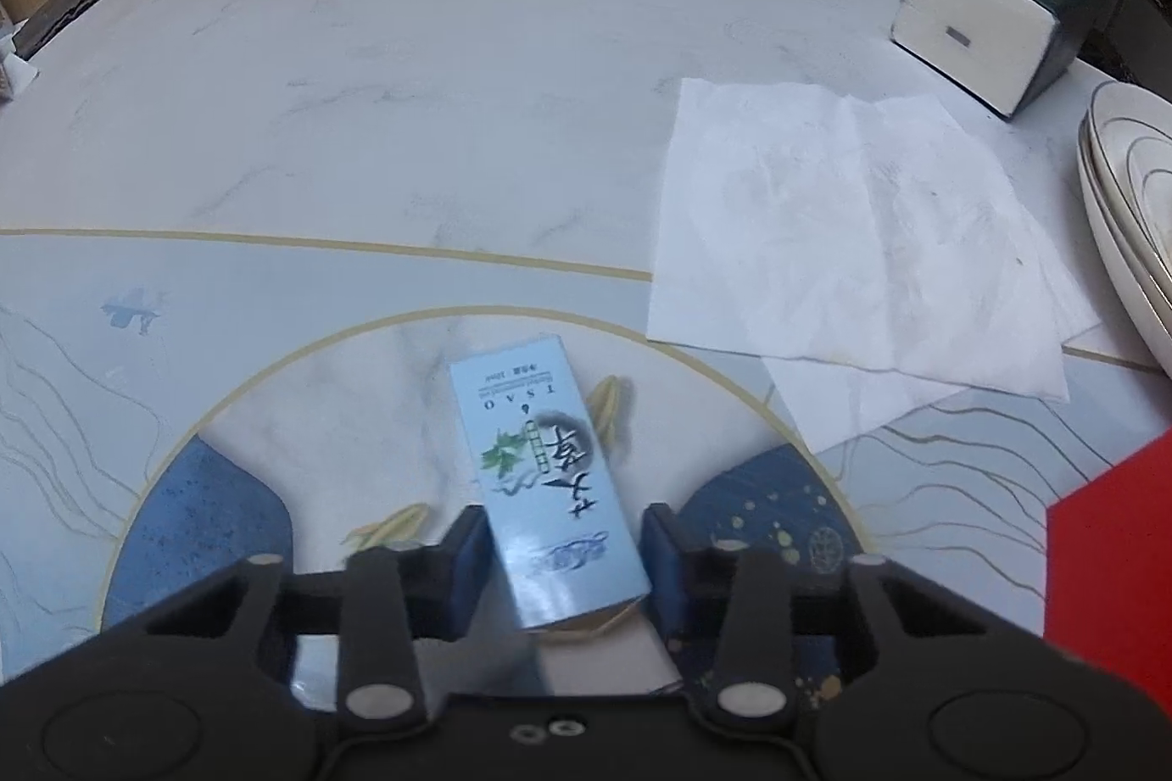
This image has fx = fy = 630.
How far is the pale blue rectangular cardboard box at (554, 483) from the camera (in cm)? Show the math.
Physical size ≈ 3.1 cm
Edges: (484, 506), (610, 466)
Size in the image = sqrt((610 - 484)^2 + (506 - 466)^2) = 132 px
Depth = focal length * physical size / size in the image = 630 * 3.1 / 132 = 14.8 cm
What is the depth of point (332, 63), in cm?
28.7
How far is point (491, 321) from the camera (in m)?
0.206
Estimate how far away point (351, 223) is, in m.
0.230
